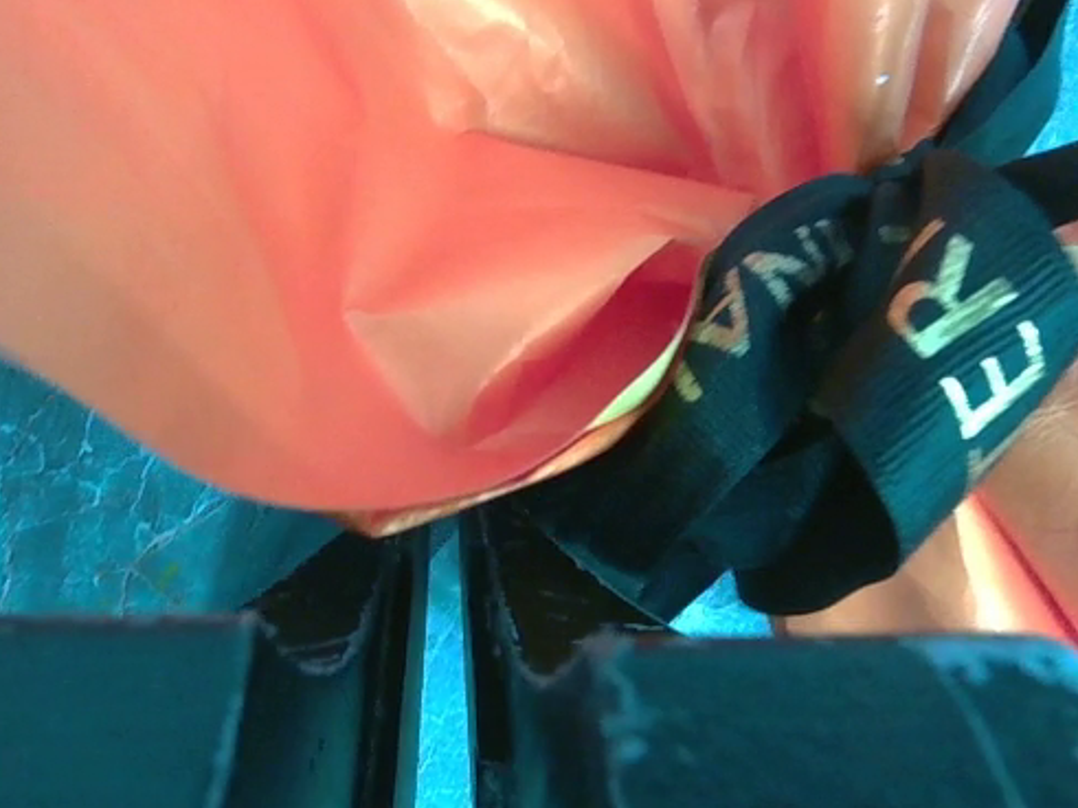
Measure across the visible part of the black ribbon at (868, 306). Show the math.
Real size ≈ 3.3 cm
Endpoints: (756, 214), (1016, 429)
Size in pixels = √((1016 - 756)² + (429 - 214)²) = 337 px
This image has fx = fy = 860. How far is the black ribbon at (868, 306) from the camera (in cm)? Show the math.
Depth = focal length · real size / size in pixels = 860 · 3.3 / 337 = 8.4 cm
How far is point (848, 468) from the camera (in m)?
0.087
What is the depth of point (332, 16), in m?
0.124
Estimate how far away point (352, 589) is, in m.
0.087
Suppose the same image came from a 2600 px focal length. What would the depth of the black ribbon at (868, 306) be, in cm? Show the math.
Depth = focal length · real size / size in pixels = 2600 · 3.3 / 337 = 25.5 cm
